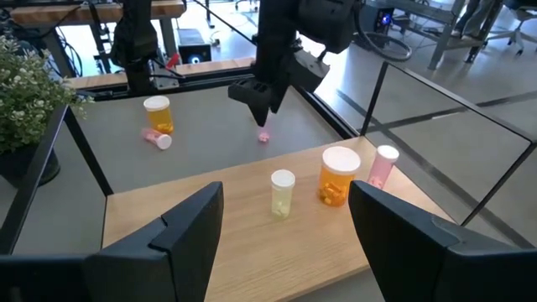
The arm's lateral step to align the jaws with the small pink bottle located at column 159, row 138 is twenty centimetres to the left.
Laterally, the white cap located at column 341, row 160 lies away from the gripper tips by eight centimetres to the right.
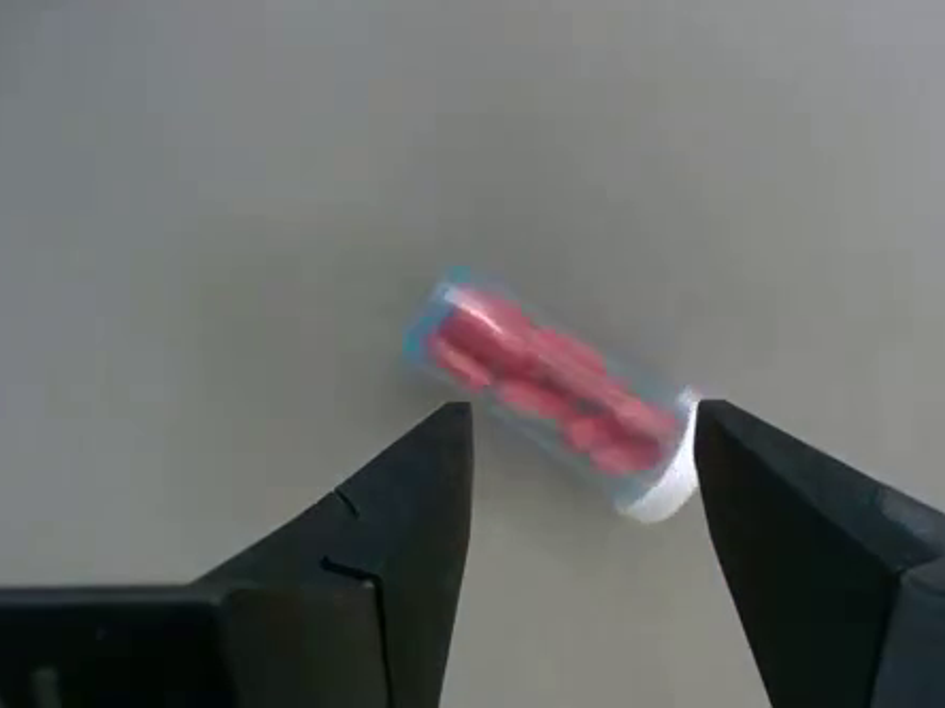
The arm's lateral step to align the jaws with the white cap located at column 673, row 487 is two centimetres to the right.
